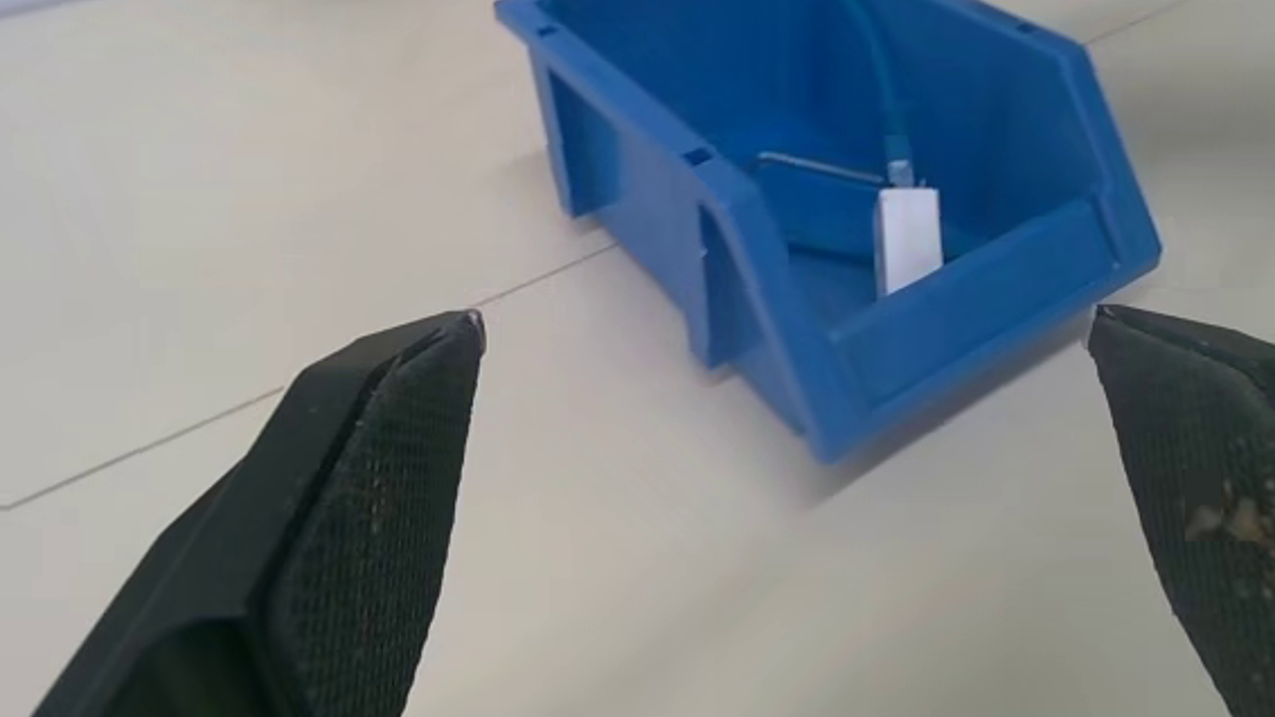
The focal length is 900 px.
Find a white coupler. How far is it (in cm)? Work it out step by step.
Position in the image: (911, 242)
Edge pixels: (878, 242), (941, 240)
Apparent span = sqrt((941 - 878)^2 + (242 - 240)^2) = 63 px
True span ≈ 2.0 cm
Depth = focal length * true span / apparent span = 900 * 2.0 / 63 = 28.6 cm
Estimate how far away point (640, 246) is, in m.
0.316
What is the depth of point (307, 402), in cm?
7.4
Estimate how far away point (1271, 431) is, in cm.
7.0
